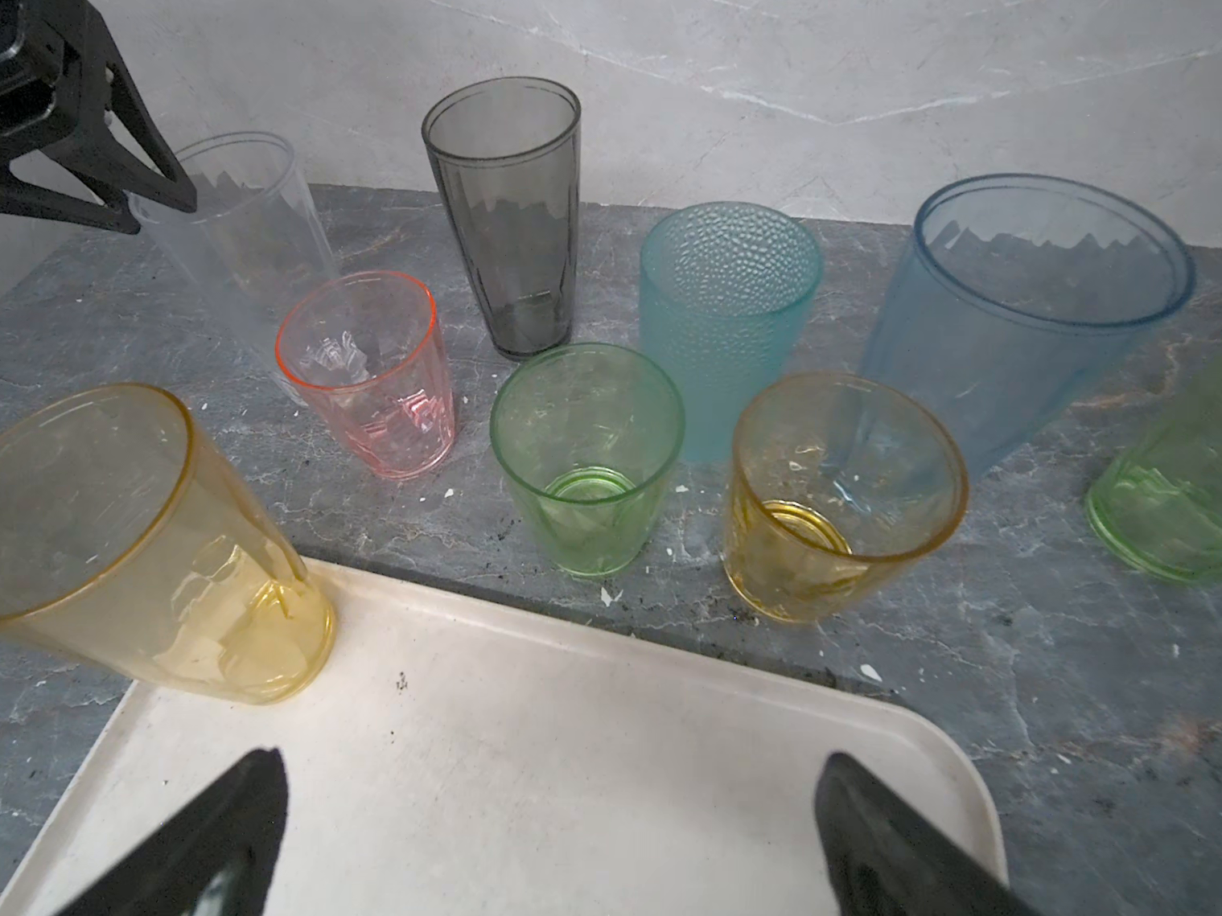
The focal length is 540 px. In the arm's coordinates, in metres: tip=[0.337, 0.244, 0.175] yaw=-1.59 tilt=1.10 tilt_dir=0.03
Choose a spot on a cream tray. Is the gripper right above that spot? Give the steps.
Cream tray: pixel (564, 778)
Spot straight below the gripper: (592, 846)
Error right in the image ≈ -0.011 m
Error up in the image ≈ 0.024 m
Image right, in the arm's axes = (cos(yaw), sin(yaw)) = (cos(-1.59), sin(-1.59)) = (-0.019, -1.000)
Image up, in the arm's axes = (-sin(yaw), cos(yaw)) = (1.000, -0.019)
Move = error right * image right + error up * image up = -0.011 * (-0.019, -1.000) + 0.024 * (1.000, -0.019) = (0.024, 0.011) m
New position = tip + move = (0.337, 0.244) + (0.024, 0.011) = (0.361, 0.255) m
Distance to move = sqrt(0.024^2 + 0.011^2) = 0.026 m
Lined up (within 0.02 m)? 0.026 >= 0.02, so no
